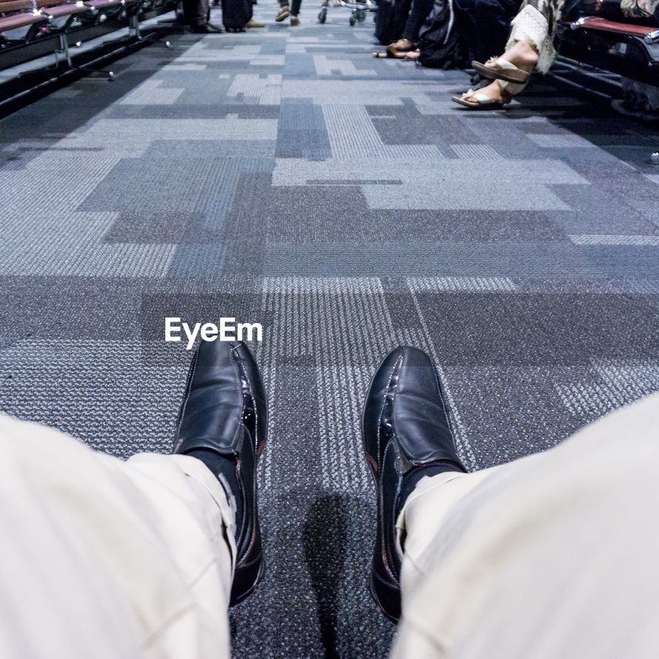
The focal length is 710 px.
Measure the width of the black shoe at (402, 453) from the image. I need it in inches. 4.0
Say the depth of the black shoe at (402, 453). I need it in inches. 27.6
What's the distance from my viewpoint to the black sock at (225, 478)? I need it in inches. 25.6
